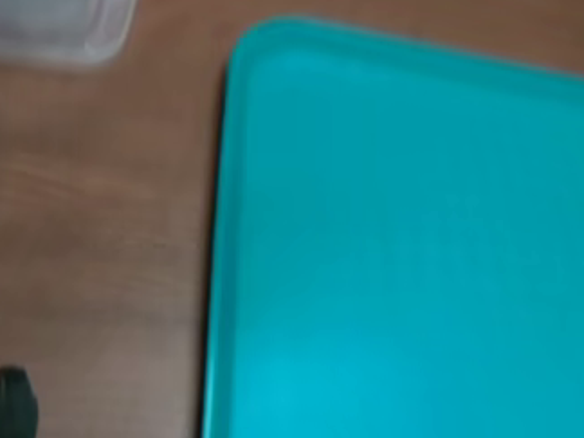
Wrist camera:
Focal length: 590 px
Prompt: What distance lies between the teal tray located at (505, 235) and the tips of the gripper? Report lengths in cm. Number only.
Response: 28.0

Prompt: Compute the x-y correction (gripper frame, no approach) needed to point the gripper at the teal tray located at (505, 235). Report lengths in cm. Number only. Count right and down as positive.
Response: 11.3, 10.6

